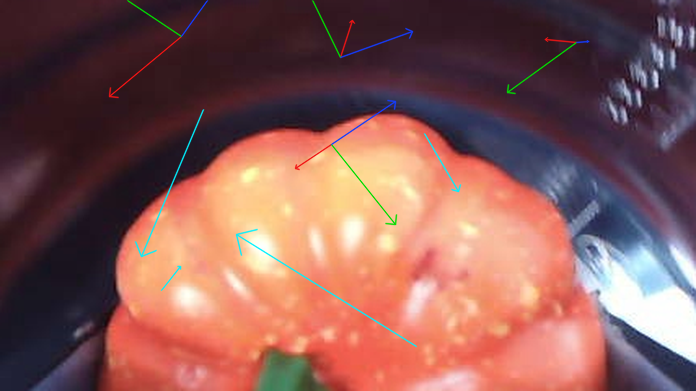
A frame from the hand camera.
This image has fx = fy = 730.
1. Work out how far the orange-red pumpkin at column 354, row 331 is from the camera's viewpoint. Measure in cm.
10.4 cm
